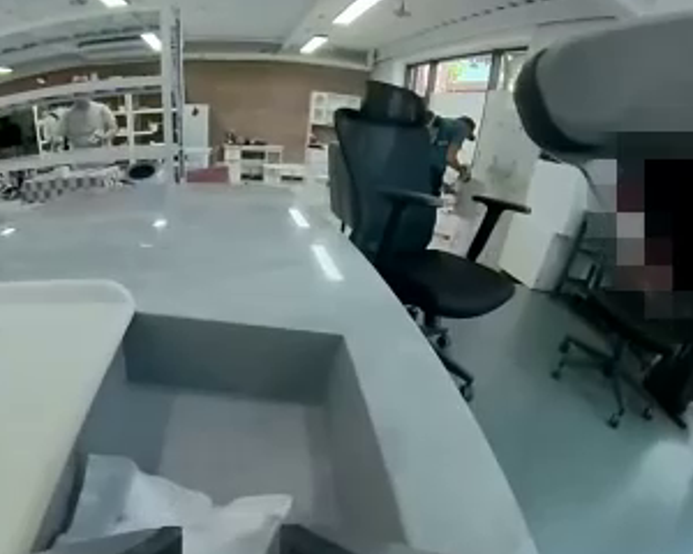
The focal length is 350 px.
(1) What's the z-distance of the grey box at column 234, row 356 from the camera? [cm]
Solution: 19.6 cm.
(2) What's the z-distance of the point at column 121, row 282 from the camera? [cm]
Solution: 33.3 cm.
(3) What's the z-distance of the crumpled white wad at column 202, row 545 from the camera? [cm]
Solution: 9.8 cm.
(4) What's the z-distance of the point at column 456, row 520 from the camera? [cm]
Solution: 16.4 cm.
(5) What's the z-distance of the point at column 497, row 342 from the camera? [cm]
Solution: 202.4 cm.
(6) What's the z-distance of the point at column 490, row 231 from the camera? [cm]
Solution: 152.6 cm.
